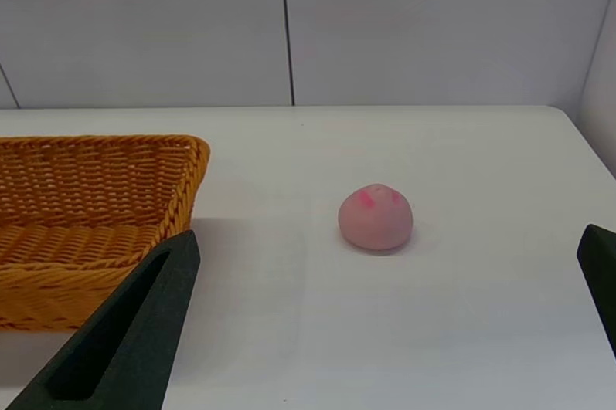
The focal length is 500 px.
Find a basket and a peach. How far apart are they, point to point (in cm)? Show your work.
Basket: at (1, 292), depth ≈ 30.4 cm
Peach: at (376, 217), depth ≈ 39.9 cm
Difference in the image plane ≈ 24.2 cm
Depth difference = 39.9 - 30.4 = 9.5 cm
Straight-line distance = √(difference in the image plane² + depth difference²) = √(24.2² + 9.5²) = 26.0 cm
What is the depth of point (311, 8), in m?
0.588
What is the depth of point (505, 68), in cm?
63.0
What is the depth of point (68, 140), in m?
0.422
